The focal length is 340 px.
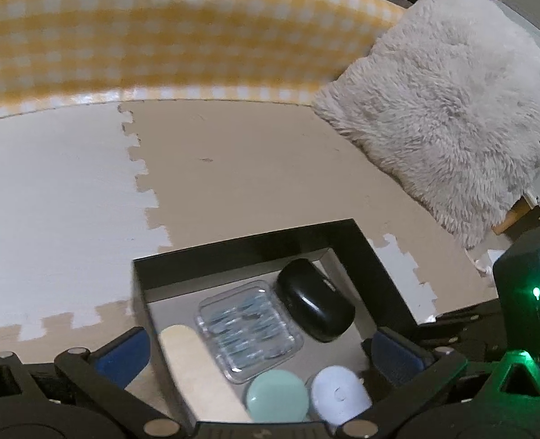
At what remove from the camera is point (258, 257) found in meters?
0.278

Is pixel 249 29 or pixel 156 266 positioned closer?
pixel 156 266

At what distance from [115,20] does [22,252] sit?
10.21 inches

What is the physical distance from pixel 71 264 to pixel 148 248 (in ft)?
0.238

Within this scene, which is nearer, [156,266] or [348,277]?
[156,266]

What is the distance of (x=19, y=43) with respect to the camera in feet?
0.835

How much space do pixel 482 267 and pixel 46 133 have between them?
0.650 m

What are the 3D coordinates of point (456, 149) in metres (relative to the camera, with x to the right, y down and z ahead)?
(0.269, -0.106, 0.425)

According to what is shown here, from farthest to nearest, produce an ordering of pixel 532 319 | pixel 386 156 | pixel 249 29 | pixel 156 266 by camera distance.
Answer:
pixel 386 156 > pixel 249 29 > pixel 156 266 > pixel 532 319

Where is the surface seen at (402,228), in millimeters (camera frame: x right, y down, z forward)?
(185, 10, 443)

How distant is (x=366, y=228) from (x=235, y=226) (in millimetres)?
173

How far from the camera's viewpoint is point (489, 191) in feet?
1.409

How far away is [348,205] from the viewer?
42.8 centimetres

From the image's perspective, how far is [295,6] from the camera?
37.6cm

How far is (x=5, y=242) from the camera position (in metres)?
0.234

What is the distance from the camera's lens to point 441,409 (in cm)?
5.8

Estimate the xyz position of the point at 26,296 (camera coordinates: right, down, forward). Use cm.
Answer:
(-19.8, 5.8, 21.5)

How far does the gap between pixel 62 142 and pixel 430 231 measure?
50.9 centimetres

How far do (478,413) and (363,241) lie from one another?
0.242m

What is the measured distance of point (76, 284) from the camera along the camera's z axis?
0.241m

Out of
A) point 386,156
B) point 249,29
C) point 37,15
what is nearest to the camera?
point 37,15

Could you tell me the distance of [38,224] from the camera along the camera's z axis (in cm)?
25.8

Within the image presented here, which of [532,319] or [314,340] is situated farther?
[314,340]
